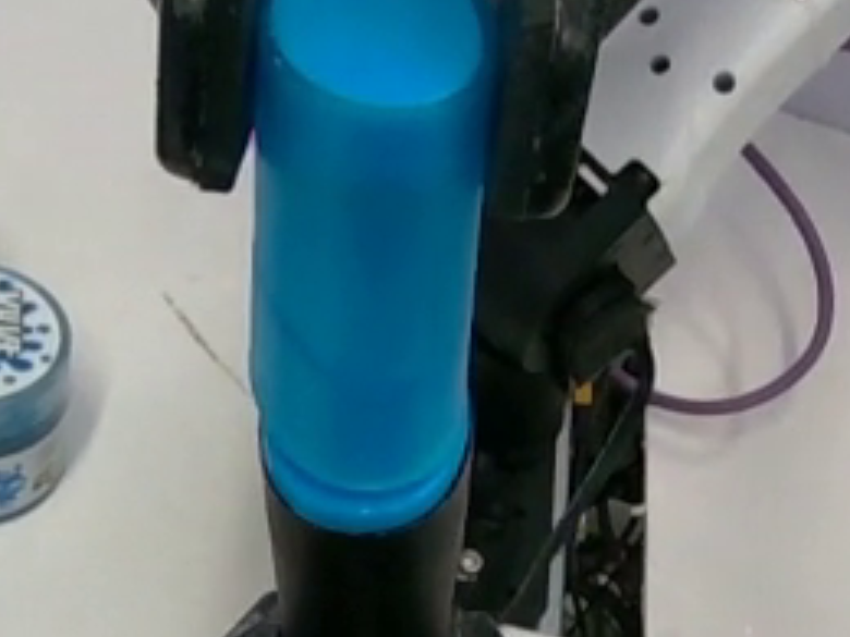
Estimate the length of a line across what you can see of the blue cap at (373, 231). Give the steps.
True span: about 1.6 cm
Opposite edges: (257, 230), (479, 233)
Apparent span = sqrt((479 - 257)^2 + (233 - 230)^2) = 222 px
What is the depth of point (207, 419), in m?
0.523
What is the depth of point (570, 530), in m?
0.541
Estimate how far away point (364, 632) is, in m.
0.112
